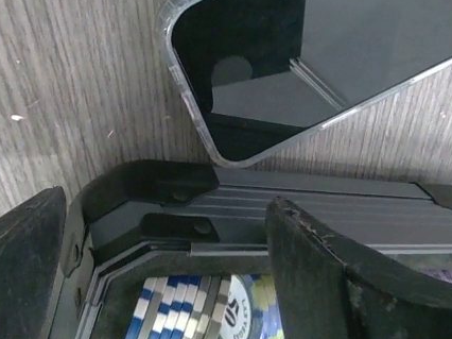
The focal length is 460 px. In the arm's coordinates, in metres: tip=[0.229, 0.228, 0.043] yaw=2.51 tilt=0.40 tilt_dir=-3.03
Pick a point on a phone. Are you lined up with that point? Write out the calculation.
Phone: at (345, 11)
Going straight down, the gripper lands at: (161, 200)
Error right in the image: about 0.072 m
Error up in the image: about 0.048 m
Image right, in the arm's axes = (cos(yaw), sin(yaw)) = (cos(2.51), sin(2.51)) = (-0.807, 0.590)
Image up, in the arm's axes = (-sin(yaw), cos(yaw)) = (-0.590, -0.807)
Move = error right * image right + error up * image up = 0.072 * (-0.807, 0.590) + 0.048 * (-0.590, -0.807) = (-0.086, 0.004) m
New position = tip + move = (0.229, 0.228) + (-0.086, 0.004) = (0.143, 0.232) m
Length of the move = sqrt((-0.086)^2 + 0.004^2) = 0.086 m
Lined up (within 0.02 m)? 0.086 >= 0.02, so no
